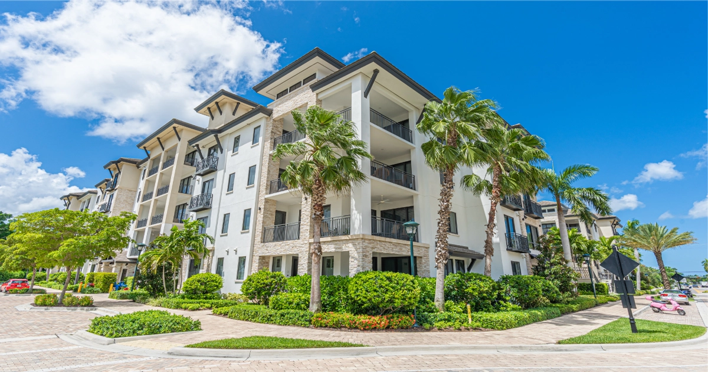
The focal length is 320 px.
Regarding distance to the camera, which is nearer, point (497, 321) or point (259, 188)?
point (497, 321)

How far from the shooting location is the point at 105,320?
36.1 ft

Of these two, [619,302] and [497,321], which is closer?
[497,321]

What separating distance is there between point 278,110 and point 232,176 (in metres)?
6.71

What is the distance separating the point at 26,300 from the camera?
2466 centimetres

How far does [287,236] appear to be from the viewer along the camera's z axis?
21.0m

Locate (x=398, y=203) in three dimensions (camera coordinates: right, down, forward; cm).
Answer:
(306, 120, 2205)

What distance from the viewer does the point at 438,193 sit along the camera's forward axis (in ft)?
69.3

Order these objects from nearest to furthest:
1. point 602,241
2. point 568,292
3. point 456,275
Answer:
point 456,275 < point 568,292 < point 602,241

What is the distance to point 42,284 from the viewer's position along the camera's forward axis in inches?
1683

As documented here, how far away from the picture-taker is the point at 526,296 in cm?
1642

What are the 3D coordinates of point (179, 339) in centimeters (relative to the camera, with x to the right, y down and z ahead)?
(-549, 482, 1005)

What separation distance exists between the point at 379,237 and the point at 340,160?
15.4 feet

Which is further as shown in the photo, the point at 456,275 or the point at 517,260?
the point at 517,260

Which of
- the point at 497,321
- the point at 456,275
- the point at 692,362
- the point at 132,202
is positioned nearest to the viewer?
the point at 692,362

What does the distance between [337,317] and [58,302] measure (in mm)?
19439

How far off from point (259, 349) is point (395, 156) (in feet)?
54.5

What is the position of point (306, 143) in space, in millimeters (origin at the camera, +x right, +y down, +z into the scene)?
(-2302, -2045, 15531)

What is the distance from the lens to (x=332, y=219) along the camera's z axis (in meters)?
18.3

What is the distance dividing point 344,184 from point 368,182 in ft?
7.72

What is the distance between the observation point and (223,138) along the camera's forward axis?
28.3 metres

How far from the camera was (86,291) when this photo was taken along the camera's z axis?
31969mm

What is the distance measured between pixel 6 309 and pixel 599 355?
28856mm
